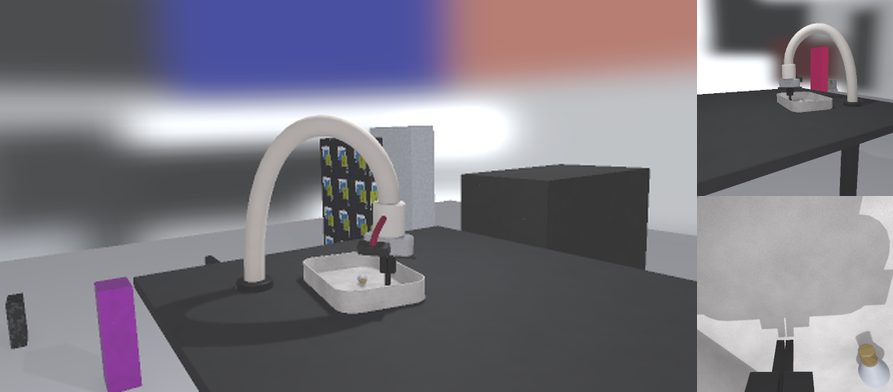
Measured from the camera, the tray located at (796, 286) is 114 mm away.
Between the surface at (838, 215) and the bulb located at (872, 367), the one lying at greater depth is the bulb located at (872, 367).
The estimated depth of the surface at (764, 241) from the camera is 101 mm.
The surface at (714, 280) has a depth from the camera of 110 mm.
